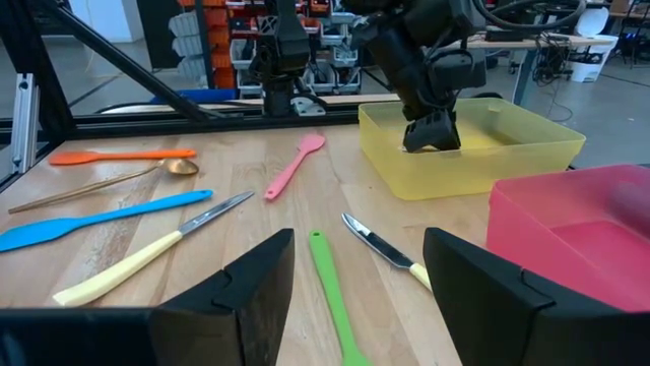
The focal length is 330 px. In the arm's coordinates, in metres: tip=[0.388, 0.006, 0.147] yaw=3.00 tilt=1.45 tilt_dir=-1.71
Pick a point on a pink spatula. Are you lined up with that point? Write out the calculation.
Pink spatula: pixel (312, 141)
Spot straight below the gripper: below the image
Offset right in the image: about -0.037 m
Offset up in the image: about 0.418 m
Image right, in the arm's axes = (cos(yaw), sin(yaw)) = (cos(3.00), sin(3.00)) = (-0.990, 0.141)
Image up, in the arm's axes = (-sin(yaw), cos(yaw)) = (-0.141, -0.990)
Move = offset right * image right + offset up * image up = -0.037 * (-0.990, 0.141) + 0.418 * (-0.141, -0.990) = (-0.022, -0.419) m
New position = tip + move = (0.388, 0.006) + (-0.022, -0.419) = (0.366, -0.413) m
Length of the move = sqrt((-0.022)^2 + (-0.419)^2) = 0.420 m
Lined up (within 0.02 m)? 0.420 >= 0.02, so no
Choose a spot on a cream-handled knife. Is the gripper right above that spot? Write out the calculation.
Cream-handled knife: pixel (393, 255)
Spot straight below the gripper: below the image
Offset right in the image: about 0.051 m
Offset up in the image: about 0.156 m
Image right, in the arm's axes = (cos(yaw), sin(yaw)) = (cos(3.00), sin(3.00)) = (-0.990, 0.141)
Image up, in the arm's axes = (-sin(yaw), cos(yaw)) = (-0.141, -0.990)
Move = offset right * image right + offset up * image up = 0.051 * (-0.990, 0.141) + 0.156 * (-0.141, -0.990) = (-0.072, -0.147) m
New position = tip + move = (0.388, 0.006) + (-0.072, -0.147) = (0.316, -0.141) m
Length of the move = sqrt((-0.072)^2 + (-0.147)^2) = 0.164 m
Lined up (within 0.02 m)? 0.164 >= 0.02, so no
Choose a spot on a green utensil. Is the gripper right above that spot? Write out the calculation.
Green utensil: pixel (319, 245)
Spot straight below the gripper: below the image
Offset right in the image: about -0.020 m
Offset up in the image: about 0.167 m
Image right, in the arm's axes = (cos(yaw), sin(yaw)) = (cos(3.00), sin(3.00)) = (-0.990, 0.141)
Image up, in the arm's axes = (-sin(yaw), cos(yaw)) = (-0.141, -0.990)
Move = offset right * image right + offset up * image up = -0.020 * (-0.990, 0.141) + 0.167 * (-0.141, -0.990) = (-0.004, -0.168) m
New position = tip + move = (0.388, 0.006) + (-0.004, -0.168) = (0.384, -0.162) m
Length of the move = sqrt((-0.004)^2 + (-0.168)^2) = 0.168 m
Lined up (within 0.02 m)? 0.168 >= 0.02, so no
